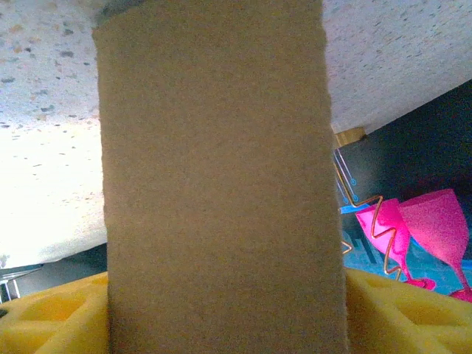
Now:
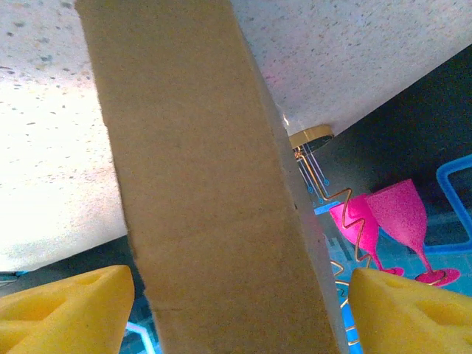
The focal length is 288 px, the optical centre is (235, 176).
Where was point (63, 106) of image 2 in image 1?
[73, 147]
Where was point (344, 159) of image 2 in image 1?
[374, 160]
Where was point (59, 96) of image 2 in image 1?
[67, 140]
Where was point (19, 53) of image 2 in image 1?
[12, 108]
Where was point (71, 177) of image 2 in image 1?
[87, 198]
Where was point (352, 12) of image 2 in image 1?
[424, 23]
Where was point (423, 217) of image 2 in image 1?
[463, 231]
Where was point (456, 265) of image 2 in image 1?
out of view
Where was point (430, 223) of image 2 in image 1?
[470, 236]
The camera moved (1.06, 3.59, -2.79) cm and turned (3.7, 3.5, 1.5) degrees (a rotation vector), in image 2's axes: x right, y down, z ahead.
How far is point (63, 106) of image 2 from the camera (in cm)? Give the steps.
Match in image 1: (73, 147)
Lens distortion: small
Without the rotation = (73, 147) rotated by (-3.7, -3.5, -1.5) degrees = (49, 170)
Shift in y = 170 - 106 = 64 px
Pixels from centre = 170 - 176 = -6 px
Depth = (focal length × move down - pixels from centre × move ahead) / shift = (288 × 3.59 - (-6) × (-2.79)) / 64 = (1033.92 - 16.74) / 64 = 1017.18 / 64 = 15.9 cm
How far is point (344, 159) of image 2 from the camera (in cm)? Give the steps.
Match in image 1: (374, 160)
Lens distortion: small
Without the rotation = (374, 160) rotated by (-3.7, -3.5, -1.5) degrees = (352, 175)
Shift in y = 175 - 159 = 16 px
Pixels from centre = 175 - 176 = -1 px
Depth = (focal length × move down - pixels from centre × move ahead) / shift = (288 × 3.59 - (-1) × (-2.79)) / 16 = (1033.92 - 2.79) / 16 = 1031.13 / 16 = 64.4 cm
